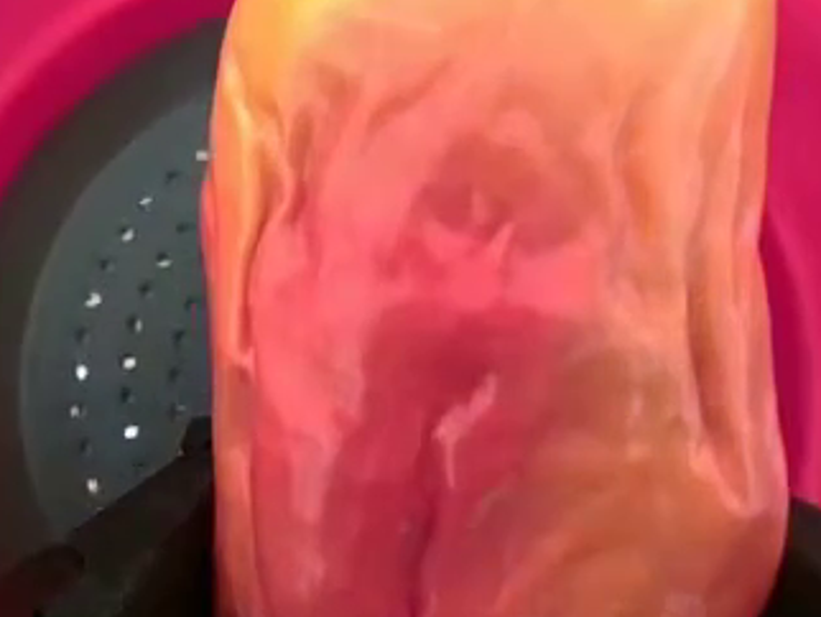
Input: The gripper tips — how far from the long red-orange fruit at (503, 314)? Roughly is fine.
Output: Estimated at 6 cm.
